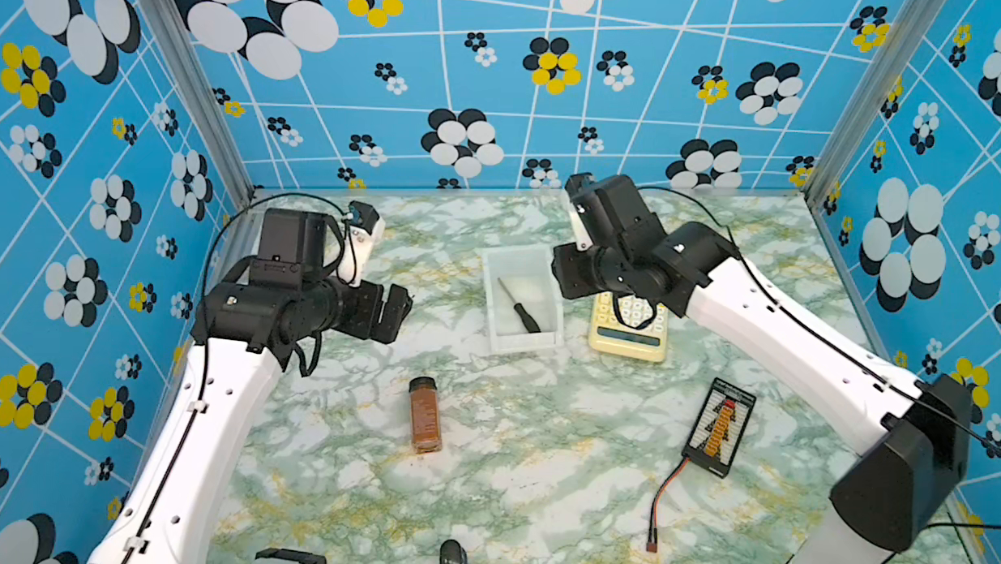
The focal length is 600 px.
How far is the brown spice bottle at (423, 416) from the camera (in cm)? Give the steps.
Edge pixels: (423, 376), (423, 456)
Real span ≈ 11.8 cm
Span in the image = 456 - 376 = 80 px
Depth = focal length × real span / span in the image = 600 × 11.8 / 80 = 88.5 cm
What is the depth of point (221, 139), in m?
1.140
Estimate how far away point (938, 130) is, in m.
0.924
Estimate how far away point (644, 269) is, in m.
0.569
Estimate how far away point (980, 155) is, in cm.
84.8
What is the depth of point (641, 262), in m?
0.577
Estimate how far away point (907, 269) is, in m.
0.998
